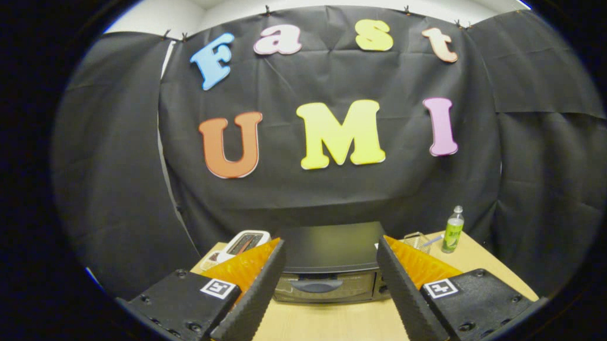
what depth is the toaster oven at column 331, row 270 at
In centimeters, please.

Depth: 35cm.

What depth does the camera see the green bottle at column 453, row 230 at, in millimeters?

The depth is 453mm.

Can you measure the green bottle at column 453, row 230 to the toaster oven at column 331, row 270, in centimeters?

The distance is about 45cm.

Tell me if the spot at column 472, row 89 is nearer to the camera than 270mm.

No

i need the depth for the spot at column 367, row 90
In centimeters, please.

I'd say 75cm.

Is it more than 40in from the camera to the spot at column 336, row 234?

No

